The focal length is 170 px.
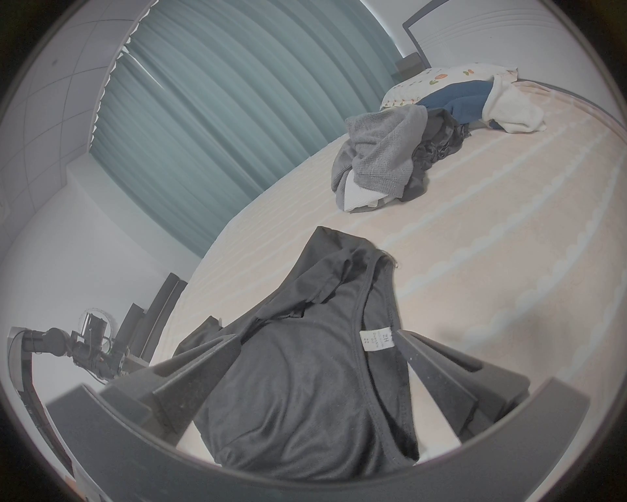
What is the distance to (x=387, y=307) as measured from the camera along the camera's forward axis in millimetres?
166

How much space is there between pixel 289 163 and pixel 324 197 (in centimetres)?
118.8

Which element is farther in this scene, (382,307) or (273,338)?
(273,338)

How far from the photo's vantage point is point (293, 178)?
2.967 feet

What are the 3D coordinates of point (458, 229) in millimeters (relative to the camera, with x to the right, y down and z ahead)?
(172, -26, 161)

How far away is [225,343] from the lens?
7.6 cm

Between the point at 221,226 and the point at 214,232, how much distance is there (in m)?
0.181

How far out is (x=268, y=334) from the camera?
239 mm

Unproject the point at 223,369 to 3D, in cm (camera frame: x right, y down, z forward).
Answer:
(-4.5, 5.9, 6.8)

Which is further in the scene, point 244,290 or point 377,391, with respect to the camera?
point 244,290

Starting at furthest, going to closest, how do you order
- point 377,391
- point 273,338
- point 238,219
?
point 238,219
point 273,338
point 377,391

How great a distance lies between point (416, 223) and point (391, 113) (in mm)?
212

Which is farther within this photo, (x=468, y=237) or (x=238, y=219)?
(x=238, y=219)

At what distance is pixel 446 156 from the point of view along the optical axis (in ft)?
0.802

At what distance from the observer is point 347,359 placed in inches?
5.99

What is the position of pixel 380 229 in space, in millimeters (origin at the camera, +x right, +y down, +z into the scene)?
(102, -33, 245)

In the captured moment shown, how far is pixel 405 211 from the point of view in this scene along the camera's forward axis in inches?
9.25

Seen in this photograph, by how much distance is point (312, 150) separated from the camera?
1325 millimetres

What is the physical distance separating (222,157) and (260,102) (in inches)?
24.44

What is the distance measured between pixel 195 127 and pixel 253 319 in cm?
182.2

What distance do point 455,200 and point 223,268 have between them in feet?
2.341

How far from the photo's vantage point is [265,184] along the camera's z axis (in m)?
1.566

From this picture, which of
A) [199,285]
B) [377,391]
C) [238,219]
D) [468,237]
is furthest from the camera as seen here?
[238,219]
